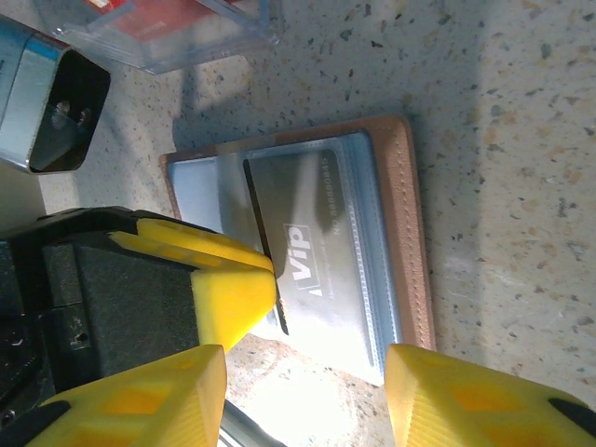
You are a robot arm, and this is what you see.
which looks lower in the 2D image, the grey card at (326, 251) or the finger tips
the finger tips

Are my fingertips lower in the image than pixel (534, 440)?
no

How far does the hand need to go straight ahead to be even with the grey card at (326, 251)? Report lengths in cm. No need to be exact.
5

